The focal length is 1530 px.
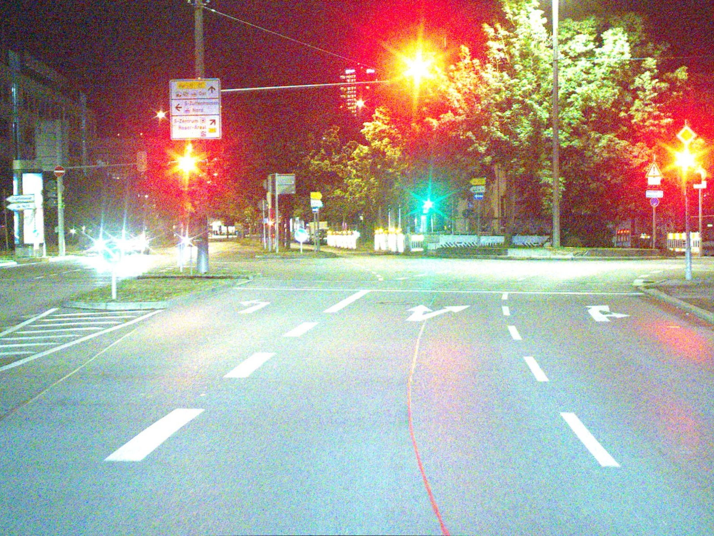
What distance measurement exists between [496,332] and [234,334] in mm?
3942

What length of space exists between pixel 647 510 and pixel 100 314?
18527 millimetres

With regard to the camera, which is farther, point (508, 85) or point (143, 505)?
point (508, 85)

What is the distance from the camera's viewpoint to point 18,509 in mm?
8348

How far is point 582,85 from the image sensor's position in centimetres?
7440

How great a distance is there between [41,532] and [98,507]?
828 mm

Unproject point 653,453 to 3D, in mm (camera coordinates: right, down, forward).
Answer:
(2104, 1306, 10886)

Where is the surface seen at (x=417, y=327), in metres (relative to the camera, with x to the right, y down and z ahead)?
(0.94, 0.92, 23.84)

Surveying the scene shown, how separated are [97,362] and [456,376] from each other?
4143 mm

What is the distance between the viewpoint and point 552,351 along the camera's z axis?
19613mm

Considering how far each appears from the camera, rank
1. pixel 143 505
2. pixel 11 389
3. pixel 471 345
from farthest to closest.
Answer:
pixel 471 345
pixel 11 389
pixel 143 505

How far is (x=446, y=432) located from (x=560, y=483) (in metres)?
2.48

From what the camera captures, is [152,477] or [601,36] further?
[601,36]

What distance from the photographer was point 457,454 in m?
10.8

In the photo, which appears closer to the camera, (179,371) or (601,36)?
(179,371)

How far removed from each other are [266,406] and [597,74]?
206 feet

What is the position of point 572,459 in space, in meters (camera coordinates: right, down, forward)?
(1.45, 1.29, 10.36)

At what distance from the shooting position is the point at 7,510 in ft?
27.2

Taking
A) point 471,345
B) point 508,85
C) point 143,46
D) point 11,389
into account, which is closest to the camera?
point 11,389

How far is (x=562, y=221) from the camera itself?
7854 centimetres

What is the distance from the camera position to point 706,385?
619 inches

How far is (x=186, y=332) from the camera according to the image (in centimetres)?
2222

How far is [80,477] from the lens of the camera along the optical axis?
9.46 m
